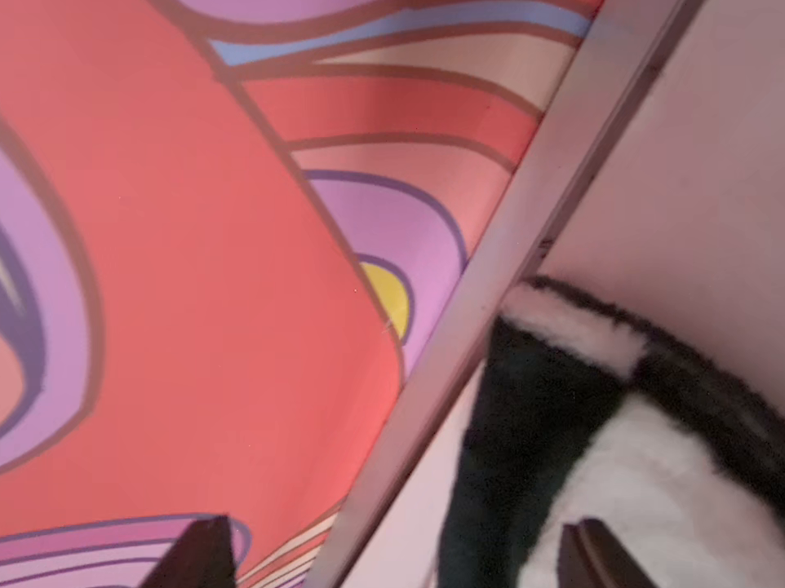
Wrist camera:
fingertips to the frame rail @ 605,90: 0.112 m
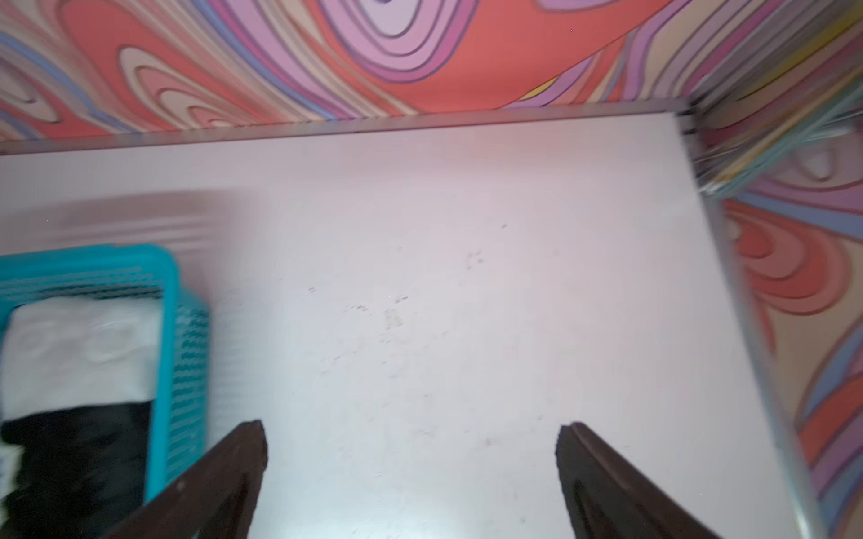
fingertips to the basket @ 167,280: 0.300 m
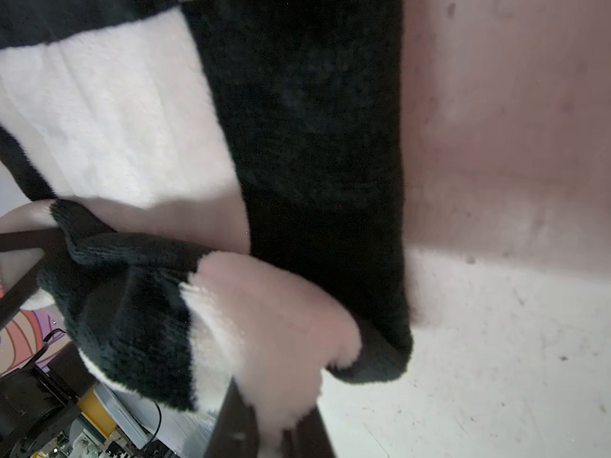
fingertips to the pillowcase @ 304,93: 0.078 m
